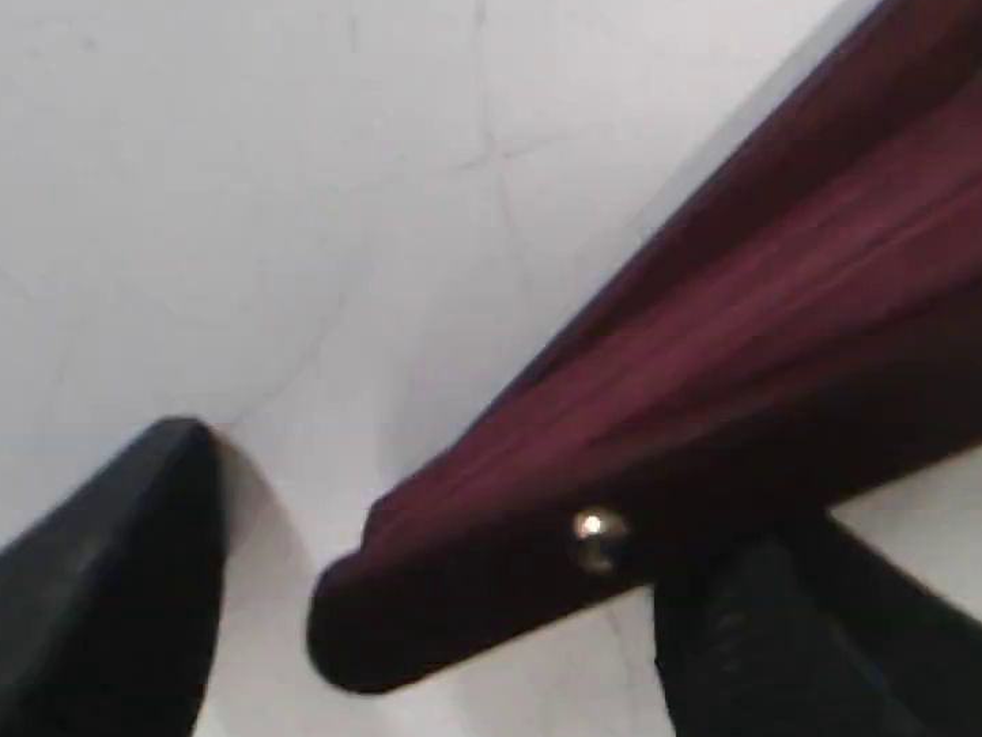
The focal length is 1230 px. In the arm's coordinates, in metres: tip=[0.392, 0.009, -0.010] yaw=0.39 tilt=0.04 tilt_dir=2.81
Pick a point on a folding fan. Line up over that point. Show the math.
Folding fan: pixel (849, 241)
Going straight down, the gripper lands at: (434, 510)
Offset right in the picture ≈ 0.030 m
Offset up in the picture ≈ 0.035 m
Picture right, in the arm's axes = (cos(yaw), sin(yaw)) = (cos(0.39), sin(0.39)) = (0.925, 0.380)
Picture up, in the arm's axes = (-sin(yaw), cos(yaw)) = (-0.380, 0.925)
Move = offset right · picture right + offset up · picture up = 0.030 · (0.925, 0.380) + 0.035 · (-0.380, 0.925) = (0.014, 0.044) m
Target = tip + move = (0.392, 0.009) + (0.014, 0.044) = (0.406, 0.053) m
Length of the move = √(0.014² + 0.044²) = 0.046 m
Lined up before moving (within 0.02 m)? 0.046 ≥ 0.02, so no
